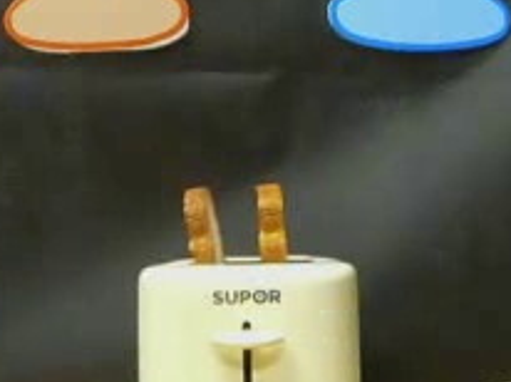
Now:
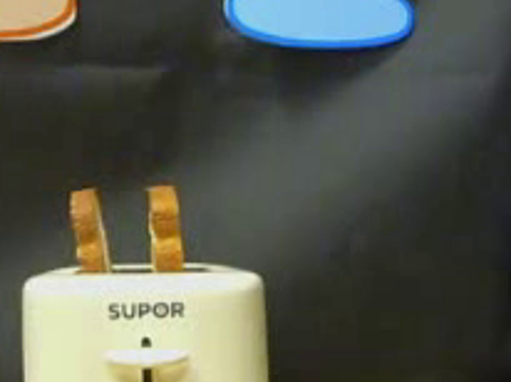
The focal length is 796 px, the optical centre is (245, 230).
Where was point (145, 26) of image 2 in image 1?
[255, 33]
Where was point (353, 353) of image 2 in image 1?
[456, 342]
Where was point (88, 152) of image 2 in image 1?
[205, 152]
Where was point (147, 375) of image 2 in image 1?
[247, 356]
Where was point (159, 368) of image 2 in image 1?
[258, 349]
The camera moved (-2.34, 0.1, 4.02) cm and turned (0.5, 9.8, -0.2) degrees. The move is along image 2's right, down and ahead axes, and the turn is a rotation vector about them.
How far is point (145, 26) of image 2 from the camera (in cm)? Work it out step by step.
Same point in image 1: (255, 33)
Lens distortion: too large to triangulate
Estimated depth ≈ 62.2 cm
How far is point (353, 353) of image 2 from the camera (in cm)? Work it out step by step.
Same point in image 1: (456, 342)
Lens distortion: too large to triangulate
Estimated depth ≈ 65.0 cm
